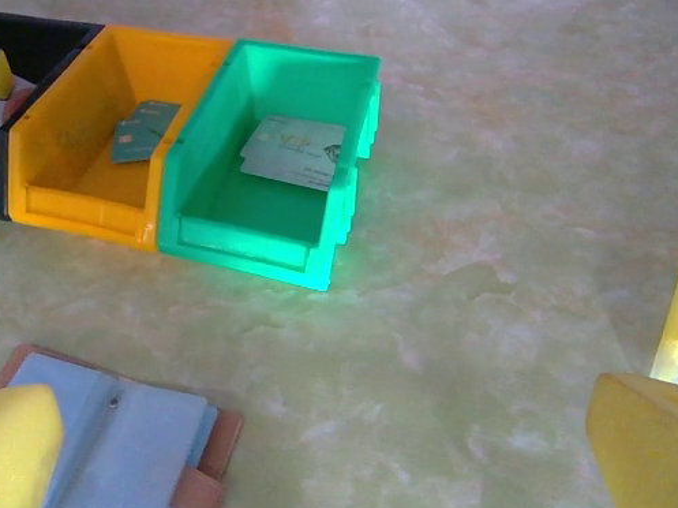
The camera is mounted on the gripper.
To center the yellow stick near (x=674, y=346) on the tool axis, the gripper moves 22 cm right and 15 cm down.
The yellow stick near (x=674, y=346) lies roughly 32 cm from the fingertips.
